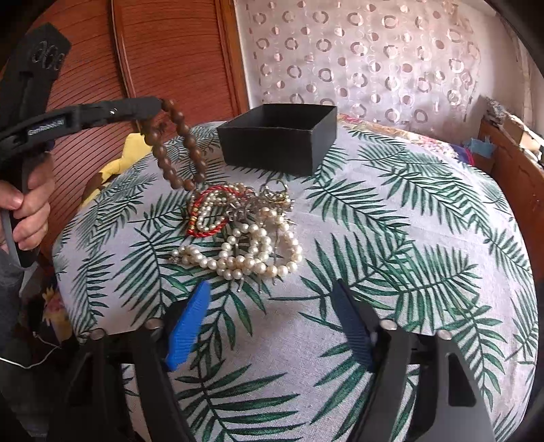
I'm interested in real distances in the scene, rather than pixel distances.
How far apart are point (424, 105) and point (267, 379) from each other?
2.212 meters

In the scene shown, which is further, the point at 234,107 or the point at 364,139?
the point at 234,107

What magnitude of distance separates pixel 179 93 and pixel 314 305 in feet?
3.855

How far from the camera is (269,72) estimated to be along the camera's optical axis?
1779 millimetres

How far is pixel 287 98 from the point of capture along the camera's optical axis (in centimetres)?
193.9

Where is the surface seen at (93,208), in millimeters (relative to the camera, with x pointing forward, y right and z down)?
(276, -322, -38)

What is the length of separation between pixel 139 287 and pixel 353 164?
277 mm

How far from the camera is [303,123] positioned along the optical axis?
30.4 centimetres

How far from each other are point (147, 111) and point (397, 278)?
0.230m

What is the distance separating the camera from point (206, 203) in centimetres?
21.0

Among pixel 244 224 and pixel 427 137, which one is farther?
pixel 427 137

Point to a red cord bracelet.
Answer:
[210, 233]

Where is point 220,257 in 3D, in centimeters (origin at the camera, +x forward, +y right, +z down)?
(16.3, -4.0, 2.3)

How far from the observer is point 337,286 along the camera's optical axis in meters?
0.109

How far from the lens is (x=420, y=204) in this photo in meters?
0.183

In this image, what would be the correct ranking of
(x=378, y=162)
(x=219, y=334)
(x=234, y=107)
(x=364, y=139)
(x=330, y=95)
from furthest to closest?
(x=330, y=95) > (x=234, y=107) > (x=364, y=139) > (x=378, y=162) > (x=219, y=334)

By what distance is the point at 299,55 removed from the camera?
1.520 metres

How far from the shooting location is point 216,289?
5.87 inches
